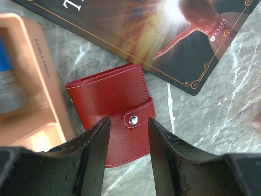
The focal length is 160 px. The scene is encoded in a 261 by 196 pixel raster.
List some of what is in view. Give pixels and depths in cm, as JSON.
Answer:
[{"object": "card holder", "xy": [110, 98], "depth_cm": 15.5}]

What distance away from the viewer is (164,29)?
157mm

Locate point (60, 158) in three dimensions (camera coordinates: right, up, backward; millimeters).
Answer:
(-19, -16, -43)

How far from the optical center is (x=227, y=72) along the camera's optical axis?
0.20m

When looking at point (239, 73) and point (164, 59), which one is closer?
point (164, 59)

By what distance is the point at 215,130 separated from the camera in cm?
22.8

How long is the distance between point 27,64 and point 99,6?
0.278 feet

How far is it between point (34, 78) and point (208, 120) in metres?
0.22

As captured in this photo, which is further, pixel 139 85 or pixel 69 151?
pixel 139 85

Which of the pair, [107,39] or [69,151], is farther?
[107,39]

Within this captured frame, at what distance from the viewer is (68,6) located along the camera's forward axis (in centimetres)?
13.6

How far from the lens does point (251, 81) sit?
21.2 cm

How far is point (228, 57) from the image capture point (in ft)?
0.63

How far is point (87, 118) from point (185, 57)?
0.12 m

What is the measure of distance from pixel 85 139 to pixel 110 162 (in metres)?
0.10

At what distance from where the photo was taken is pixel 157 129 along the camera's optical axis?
105 mm

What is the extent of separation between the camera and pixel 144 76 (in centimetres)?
17.9

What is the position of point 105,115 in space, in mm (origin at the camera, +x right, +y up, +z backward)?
(-24, -16, -159)
